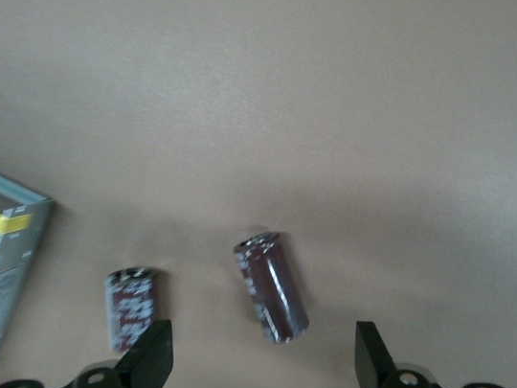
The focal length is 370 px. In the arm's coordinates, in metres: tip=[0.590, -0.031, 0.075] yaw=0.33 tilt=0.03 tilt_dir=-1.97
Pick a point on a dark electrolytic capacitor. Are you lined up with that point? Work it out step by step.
Dark electrolytic capacitor: at (260, 255)
Spot straight below the gripper: (271, 299)
Gap right in the image ≈ -0.005 m
Gap up in the image ≈ 0.027 m
Image right, in the arm's axes = (cos(yaw), sin(yaw)) = (cos(0.33), sin(0.33)) = (0.946, 0.324)
Image up, in the arm's axes = (-sin(yaw), cos(yaw)) = (-0.324, 0.946)
Move = gap right · image right + gap up · image up = -0.005 · (0.946, 0.324) + 0.027 · (-0.324, 0.946) = (-0.013, 0.024) m
New position = tip + move = (0.590, -0.031) + (-0.013, 0.024) = (0.577, -0.007) m
Length of the move = √((-0.013)² + 0.024²) = 0.027 m
Lined up (within 0.02 m)? 0.027 ≥ 0.02, so no
